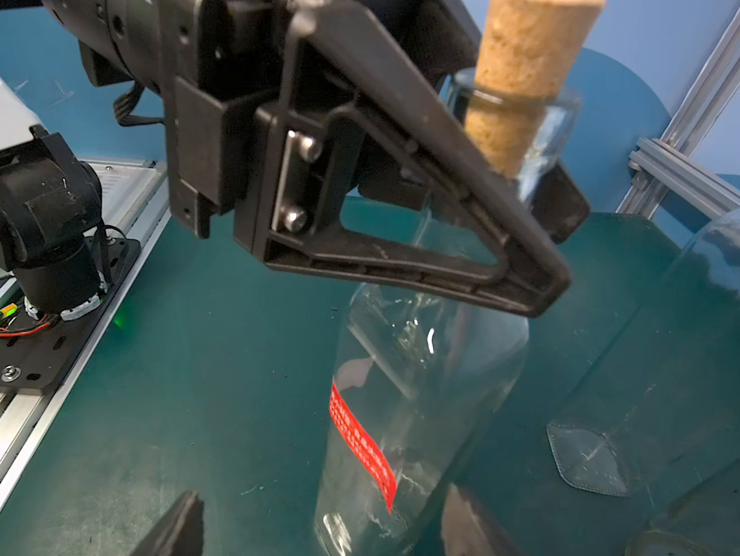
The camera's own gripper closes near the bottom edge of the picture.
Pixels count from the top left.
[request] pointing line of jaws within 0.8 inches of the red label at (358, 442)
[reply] nope
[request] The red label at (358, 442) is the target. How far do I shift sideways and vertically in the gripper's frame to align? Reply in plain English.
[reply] The sideways and vertical offset from the gripper's axis to the red label at (358, 442) is 0.7 inches to the right and 1.5 inches down.
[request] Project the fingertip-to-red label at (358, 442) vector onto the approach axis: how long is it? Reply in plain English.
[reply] About 2.4 inches.
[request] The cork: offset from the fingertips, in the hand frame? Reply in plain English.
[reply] I'd say 1.8 inches to the right, 4.0 inches up and 1.3 inches forward.
